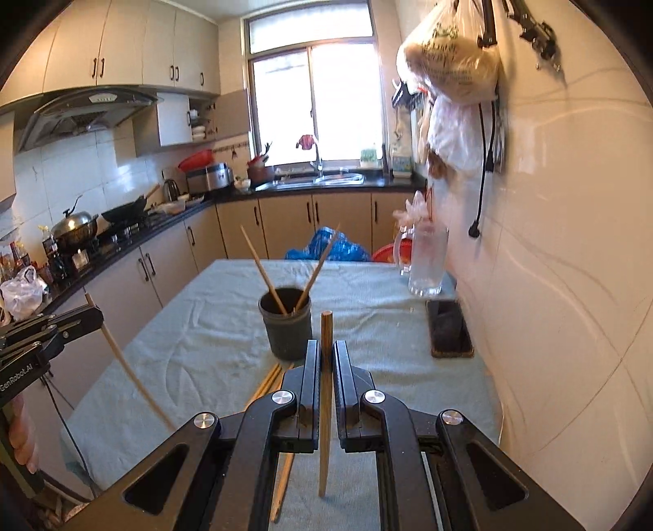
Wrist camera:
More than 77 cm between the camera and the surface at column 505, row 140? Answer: No
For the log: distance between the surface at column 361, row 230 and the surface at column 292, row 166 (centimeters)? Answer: 94.8 cm
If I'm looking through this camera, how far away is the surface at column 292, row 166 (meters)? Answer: 1.994 m
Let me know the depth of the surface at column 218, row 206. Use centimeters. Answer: 163.6 cm
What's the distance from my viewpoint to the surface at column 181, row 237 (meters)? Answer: 1.326 m
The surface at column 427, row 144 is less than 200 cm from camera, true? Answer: Yes
